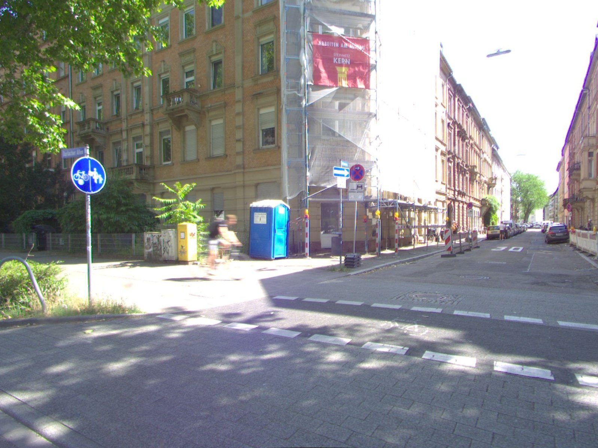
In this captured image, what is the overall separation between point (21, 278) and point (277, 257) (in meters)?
8.74

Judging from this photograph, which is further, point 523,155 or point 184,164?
point 523,155

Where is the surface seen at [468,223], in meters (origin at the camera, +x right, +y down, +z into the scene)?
(21.00, -0.02, 44.80)

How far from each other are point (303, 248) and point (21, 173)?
19446 mm

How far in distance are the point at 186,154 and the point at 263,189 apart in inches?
254

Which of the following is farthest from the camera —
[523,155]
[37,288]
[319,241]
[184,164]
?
[523,155]

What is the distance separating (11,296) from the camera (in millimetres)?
6457

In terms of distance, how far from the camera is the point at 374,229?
17.9 m

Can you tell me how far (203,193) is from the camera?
21.5 metres

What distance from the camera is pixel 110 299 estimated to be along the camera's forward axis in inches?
286

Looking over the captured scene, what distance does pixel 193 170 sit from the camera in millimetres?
21908

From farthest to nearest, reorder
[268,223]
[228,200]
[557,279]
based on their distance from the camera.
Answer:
1. [228,200]
2. [268,223]
3. [557,279]

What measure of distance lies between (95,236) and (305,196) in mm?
10924

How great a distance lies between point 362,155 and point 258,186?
217 inches

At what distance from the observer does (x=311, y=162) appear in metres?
15.2

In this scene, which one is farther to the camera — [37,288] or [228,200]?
[228,200]

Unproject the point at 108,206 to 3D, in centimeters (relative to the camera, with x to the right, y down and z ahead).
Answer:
(-819, -72, 1619)

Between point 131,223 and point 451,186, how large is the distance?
3057 cm

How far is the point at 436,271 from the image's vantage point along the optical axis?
12050 mm

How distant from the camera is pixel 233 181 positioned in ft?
65.9

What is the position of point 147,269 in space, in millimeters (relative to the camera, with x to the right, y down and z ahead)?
(-4738, 1377, 11695)

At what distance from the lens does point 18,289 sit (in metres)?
6.49

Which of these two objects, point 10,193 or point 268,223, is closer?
point 268,223
